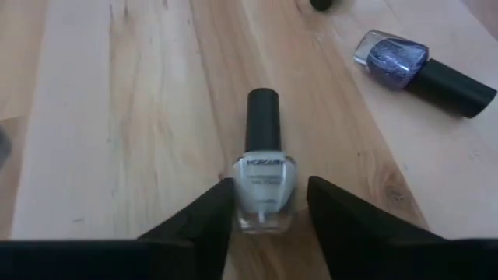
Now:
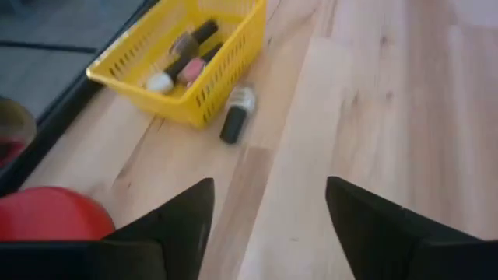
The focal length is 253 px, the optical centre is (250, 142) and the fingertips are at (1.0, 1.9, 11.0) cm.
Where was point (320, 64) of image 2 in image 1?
out of view
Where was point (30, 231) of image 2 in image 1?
out of view
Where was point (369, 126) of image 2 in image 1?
[148, 37]
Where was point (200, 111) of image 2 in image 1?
out of view
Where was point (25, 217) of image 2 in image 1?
out of view
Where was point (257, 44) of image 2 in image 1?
out of view
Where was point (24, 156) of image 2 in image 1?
out of view
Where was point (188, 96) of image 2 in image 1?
out of view
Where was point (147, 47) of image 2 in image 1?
out of view
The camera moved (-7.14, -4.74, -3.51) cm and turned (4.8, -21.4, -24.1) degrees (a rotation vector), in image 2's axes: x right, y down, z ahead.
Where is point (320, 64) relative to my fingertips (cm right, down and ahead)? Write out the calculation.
Match in image 1: out of view, so can't triangulate
Estimated depth ≈ 25.3 cm
Right of the camera = (x - centre x) * depth / focal length = (320 - 250) * 25.3 / 253 = 7.0 cm
Down from the camera = (y - centre y) * depth / focal length = (64 - 142) * 25.3 / 253 = -7.8 cm
From the fingertips = (right, down, depth) - fingertips = (7.0, -7.8, 25.3) - (1.0, 1.9, 11.0) = (6.0, -9.7, 14.3) cm
Between the fingers? no
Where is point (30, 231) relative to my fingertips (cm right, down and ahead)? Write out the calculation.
Match in image 1: out of view, so can't triangulate
Estimated depth ≈ 18.1 cm
Right of the camera ≈ -16.0 cm
Down from the camera ≈ 6.5 cm
From the fingertips = (right, down, depth) - fingertips = (-16.0, 6.5, 18.1) - (1.0, 1.9, 11.0) = (-17.0, 4.6, 7.1) cm
Between the fingers? no
